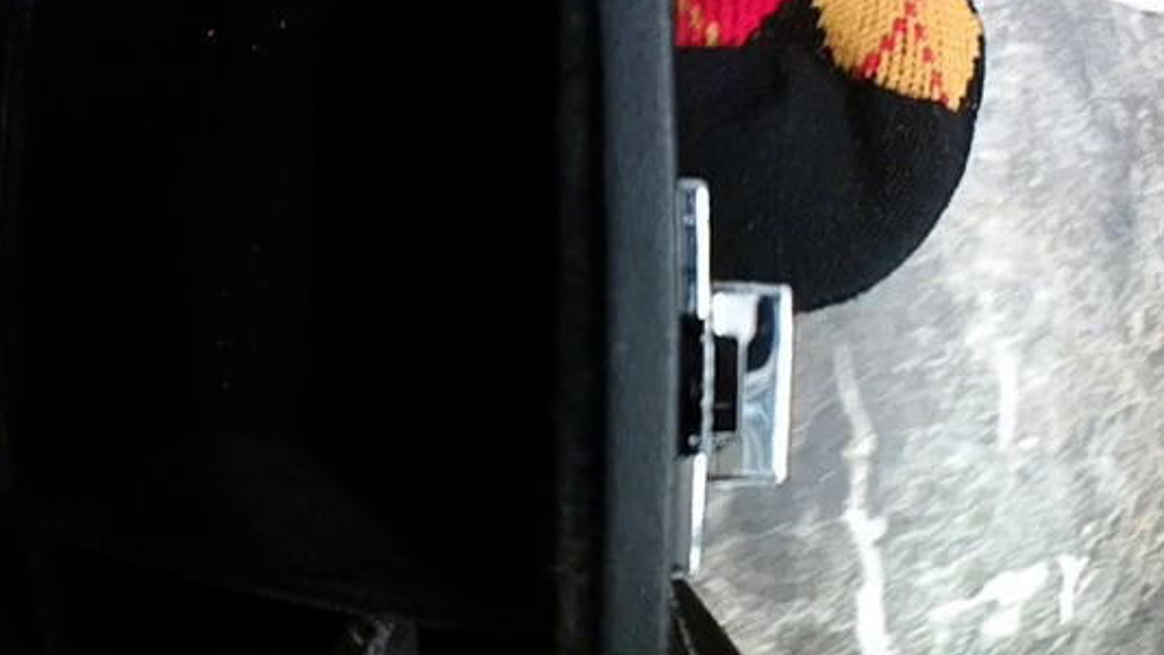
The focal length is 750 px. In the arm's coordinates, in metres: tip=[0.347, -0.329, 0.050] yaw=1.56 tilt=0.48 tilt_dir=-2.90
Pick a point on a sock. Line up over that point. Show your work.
Sock: at (827, 40)
Going straight down, the gripper lands at: (555, 526)
Gap right in the picture ~ 0.048 m
Gap up in the picture ~ 0.084 m
Picture right, in the arm's axes = (cos(yaw), sin(yaw)) = (cos(1.56), sin(1.56)) = (0.011, 1.000)
Picture up, in the arm's axes = (-sin(yaw), cos(yaw)) = (-1.000, 0.011)
Move = gap right * picture right + gap up * picture up = 0.048 * (0.011, 1.000) + 0.084 * (-1.000, 0.011) = (-0.083, 0.049) m
Target = tip + move = (0.347, -0.329) + (-0.083, 0.049) = (0.264, -0.280) m
Length of the move = sqrt((-0.083)**2 + 0.049**2) = 0.096 m
Already lined up (within 0.02 m)? 0.096 >= 0.02, so no
